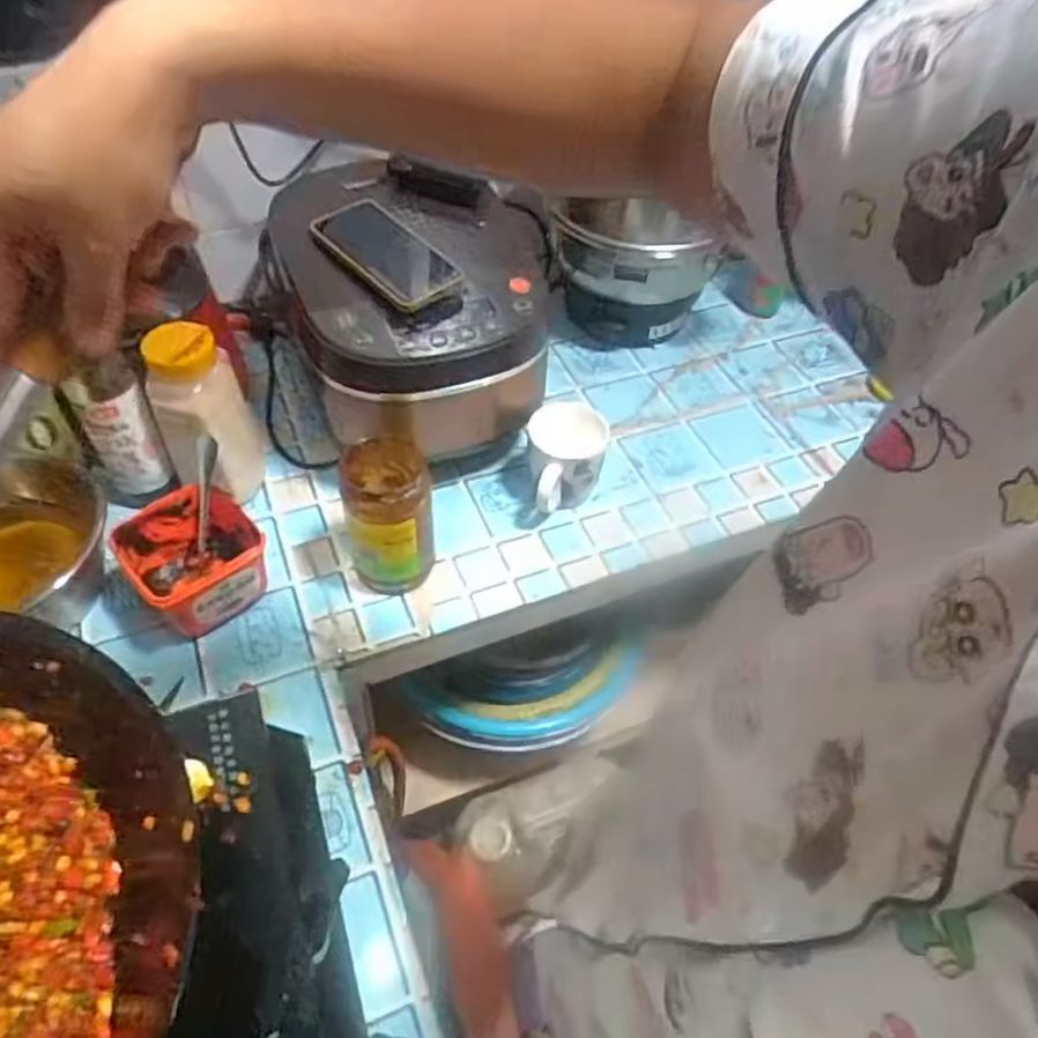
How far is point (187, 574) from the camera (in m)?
0.70
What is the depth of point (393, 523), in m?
0.72
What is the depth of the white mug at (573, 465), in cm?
85.5
